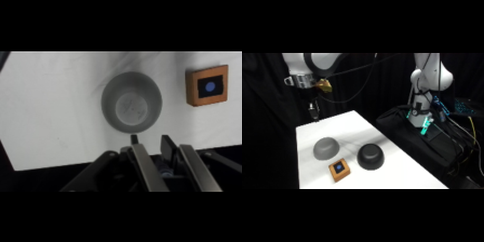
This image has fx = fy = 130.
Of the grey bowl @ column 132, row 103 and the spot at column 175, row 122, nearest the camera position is the grey bowl @ column 132, row 103.
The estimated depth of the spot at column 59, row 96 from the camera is 39.4 centimetres.
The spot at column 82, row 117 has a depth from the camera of 41.2 centimetres.
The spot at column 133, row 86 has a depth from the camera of 34.2 centimetres.
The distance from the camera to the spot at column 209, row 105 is 39.0 centimetres.
